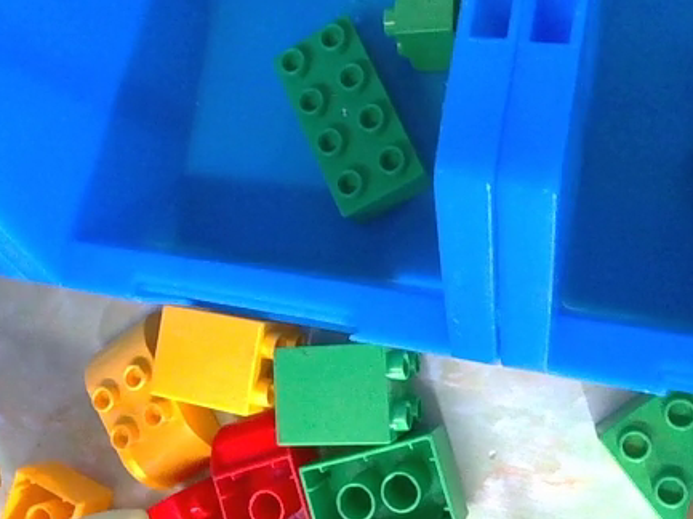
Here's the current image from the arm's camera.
Is the green brick seen at [372, 167] too wide for a parallel gripper with a 7 centimetres stroke?
Nope

left or right: which way should the small yellow lego seen at [215, 359] move to be centred horizontally in the shot?
Right

Toward which side of the frame must the green lego seen at [669, 441] be moved to get to the small yellow lego seen at [215, 359]? Say left or right.
Left

If the green brick seen at [372, 167] were picked up and set down at the small yellow lego seen at [215, 359], which way would it have moved across the image: left or right?
Left

Is the small yellow lego seen at [215, 359] narrow enough to fit between gripper fingers opened all the way to 2 centimetres?
Nope

Image-space vertical direction of the green brick seen at [372, 167] relative to the small yellow lego seen at [215, 359]: up or down?
Up

